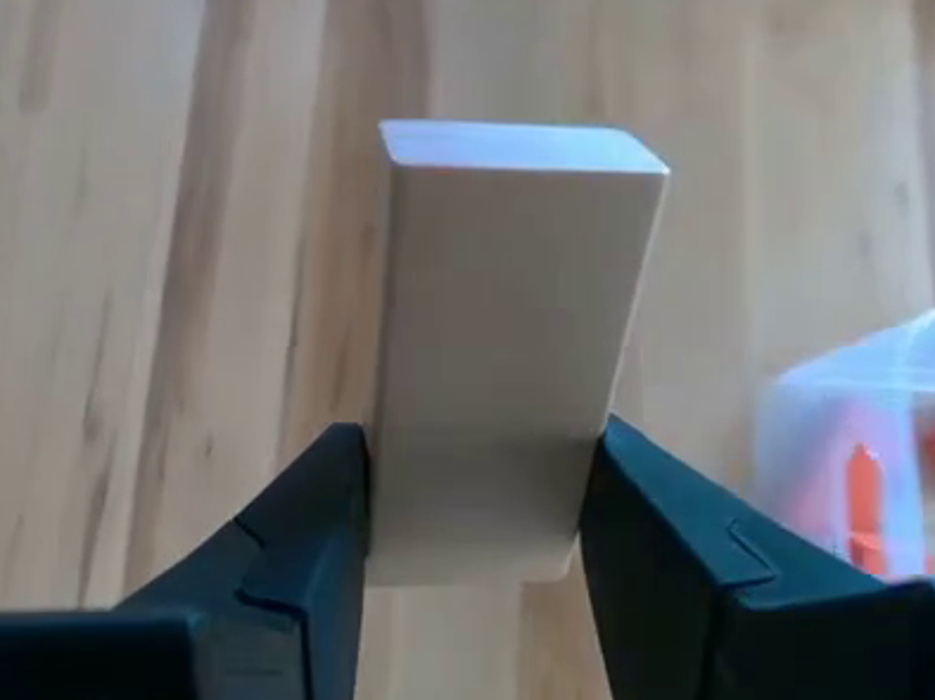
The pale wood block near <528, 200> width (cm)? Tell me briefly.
It measures about 3.1 cm.
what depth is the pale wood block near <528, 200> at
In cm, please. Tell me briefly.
9.0 cm, roughly.
